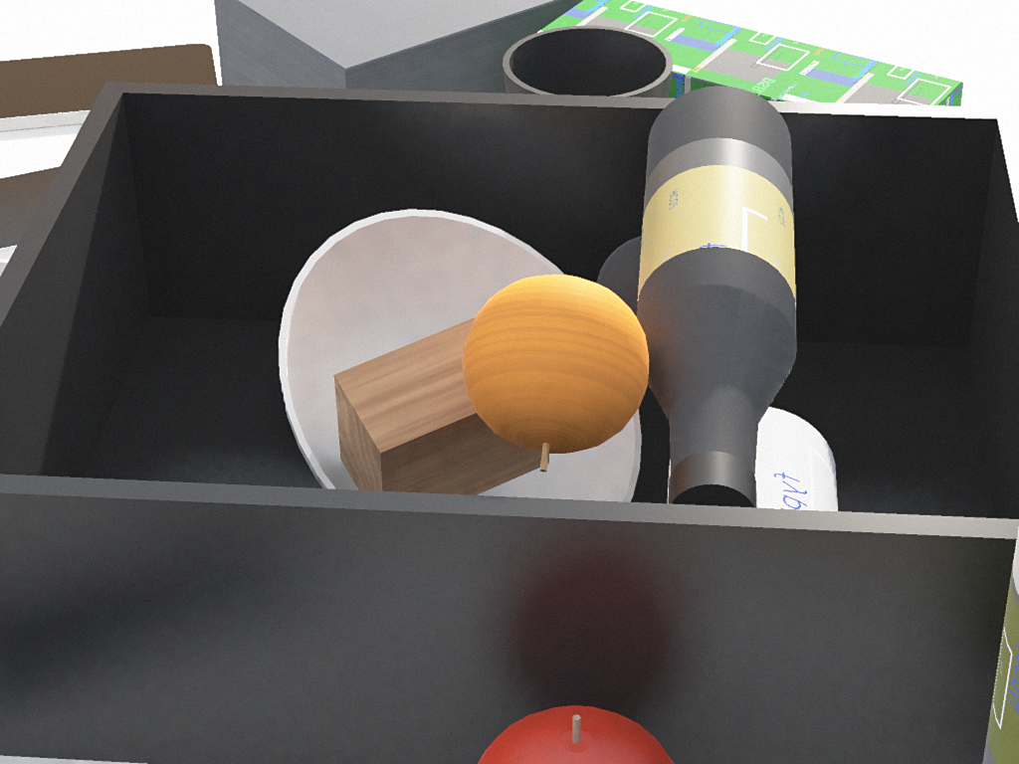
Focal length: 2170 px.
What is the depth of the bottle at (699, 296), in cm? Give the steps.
Real size ≈ 5.8 cm
Edges: (637, 298), (795, 295)
Size in pixels = sqrt((795 - 637)^2 + (298 - 295)^2) = 158 px
Distance = focal length * real size / size in pixels = 2170 * 5.8 / 158 = 79.7 cm
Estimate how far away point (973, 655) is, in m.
0.718
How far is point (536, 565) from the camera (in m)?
0.713
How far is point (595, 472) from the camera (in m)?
0.898
